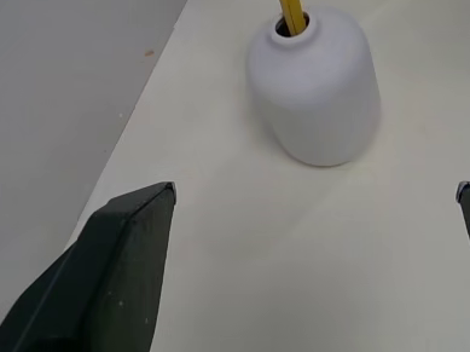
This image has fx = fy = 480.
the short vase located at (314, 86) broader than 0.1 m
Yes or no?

no

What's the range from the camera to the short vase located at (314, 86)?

roughly 9.6 in

